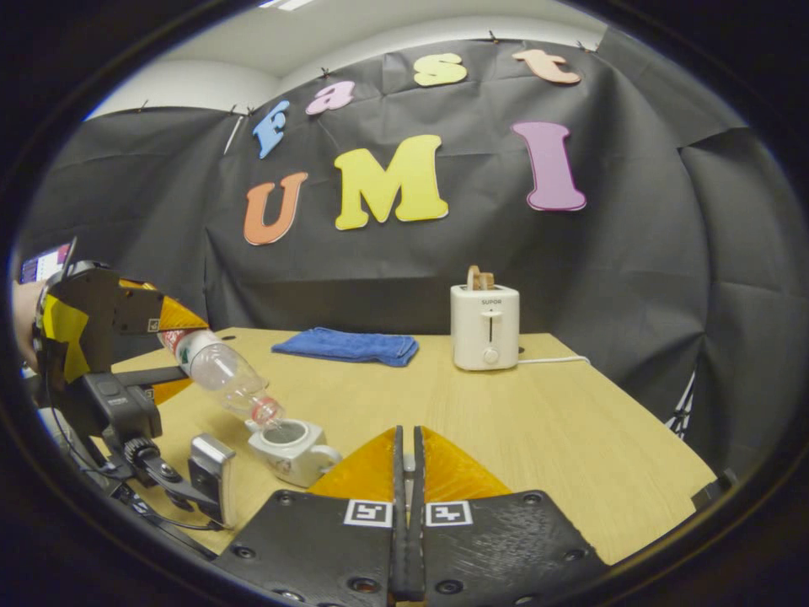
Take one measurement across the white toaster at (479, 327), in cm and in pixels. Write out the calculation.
Physical size ≈ 12.7 cm
Edges: (451, 327), (518, 327)
Size in the image = 518 − 451 = 67 px
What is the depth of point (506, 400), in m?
0.380
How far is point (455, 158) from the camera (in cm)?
63.7
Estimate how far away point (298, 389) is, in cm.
44.6
